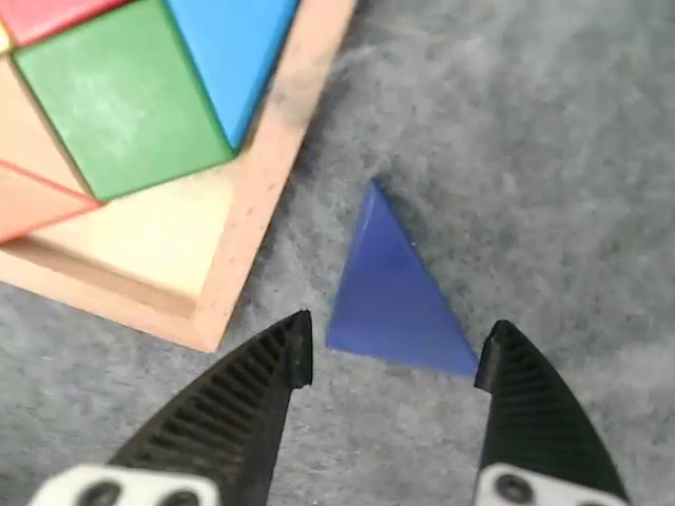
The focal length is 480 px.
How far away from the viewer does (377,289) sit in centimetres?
13.0

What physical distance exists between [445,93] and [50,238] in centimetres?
11.1

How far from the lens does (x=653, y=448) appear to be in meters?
0.163

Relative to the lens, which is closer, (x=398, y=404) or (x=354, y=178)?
(x=354, y=178)

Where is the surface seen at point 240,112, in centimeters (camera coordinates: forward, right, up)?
(10.8, -2.1, 3.1)

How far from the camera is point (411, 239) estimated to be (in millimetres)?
132

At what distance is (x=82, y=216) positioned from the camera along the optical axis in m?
0.128

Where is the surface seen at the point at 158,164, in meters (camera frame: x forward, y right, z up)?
(0.113, -0.041, 0.019)

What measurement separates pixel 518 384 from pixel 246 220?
0.072 m

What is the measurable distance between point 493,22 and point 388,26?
0.023m

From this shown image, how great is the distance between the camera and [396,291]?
0.131m

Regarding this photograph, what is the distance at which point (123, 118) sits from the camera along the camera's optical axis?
0.356 feet

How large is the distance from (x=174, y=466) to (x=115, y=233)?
0.074m

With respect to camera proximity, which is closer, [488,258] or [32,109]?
[32,109]

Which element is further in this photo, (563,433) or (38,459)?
(38,459)

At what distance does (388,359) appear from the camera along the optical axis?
14.2cm

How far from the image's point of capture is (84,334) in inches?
5.85

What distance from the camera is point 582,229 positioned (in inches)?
5.09

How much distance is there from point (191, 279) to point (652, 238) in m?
0.127

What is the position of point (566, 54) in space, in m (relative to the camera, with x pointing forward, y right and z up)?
(0.110, 0.053, 0.044)

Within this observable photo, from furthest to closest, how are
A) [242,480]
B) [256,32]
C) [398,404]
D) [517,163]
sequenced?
[398,404]
[517,163]
[256,32]
[242,480]

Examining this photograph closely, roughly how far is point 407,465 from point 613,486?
10.3cm

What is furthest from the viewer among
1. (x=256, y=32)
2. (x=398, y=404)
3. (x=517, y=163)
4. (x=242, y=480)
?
(x=398, y=404)
